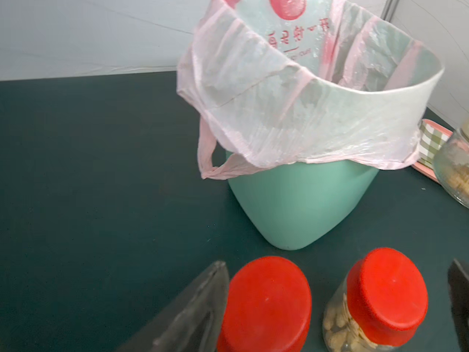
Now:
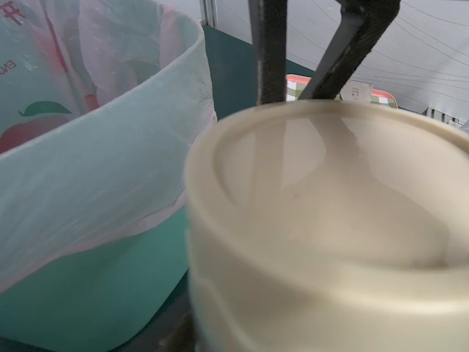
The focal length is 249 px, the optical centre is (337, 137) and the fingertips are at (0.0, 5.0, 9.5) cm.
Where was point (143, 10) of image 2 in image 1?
[398, 41]
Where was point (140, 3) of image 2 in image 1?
[399, 36]
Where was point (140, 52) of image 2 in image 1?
[380, 65]
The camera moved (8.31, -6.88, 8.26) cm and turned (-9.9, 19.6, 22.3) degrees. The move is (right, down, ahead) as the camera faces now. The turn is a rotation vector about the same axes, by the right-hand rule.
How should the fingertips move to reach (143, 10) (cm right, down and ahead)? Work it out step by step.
In image 1: (398, 41)
Lens distortion: small
Without the rotation = (398, 41) rotated by (9.9, -19.6, -22.3) degrees = (261, -13)
Shift in x = 261 - 143 = 118 px
Pixels from centre = 261 - 337 = -76 px
Depth = (focal length * move right - pixels from centre * move ahead) / shift = (249 * 8.31 - (-76) * 8.26) / 118 = (2069.19 - (-627.76)) / 118 = 2696.95 / 118 = 22.9 cm
Right of the camera ~ -17.9 cm
Down from the camera ~ -10.9 cm
Offset = (right, down, depth) - fingertips = (-17.9, -10.9, 22.9) - (0.0, 5.0, 9.5) = (-17.9, -15.9, 13.4) cm
Would closing now pinch that exact spot? no
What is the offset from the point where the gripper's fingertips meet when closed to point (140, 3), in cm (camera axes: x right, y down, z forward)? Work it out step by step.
In image 1: (399, 36)
Lens distortion: small
Without the rotation = (399, 36) rotated by (9.9, -19.6, -22.3) degrees = (260, -19)
Shift in x = 260 - 140 = 120 px
Pixels from centre = 260 - 337 = -77 px
Depth = (focal length * move right - pixels from centre * move ahead) / shift = (249 * 8.31 - (-77) * 8.26) / 120 = (2069.19 - (-636.02)) / 120 = 2705.21 / 120 = 22.5 cm
Right of the camera ~ -17.8 cm
Down from the camera ~ -11.3 cm
Offset = (right, down, depth) - fingertips = (-17.8, -11.3, 22.5) - (0.0, 5.0, 9.5) = (-17.8, -16.3, 13.0) cm
Would closing now pinch that exact spot? no
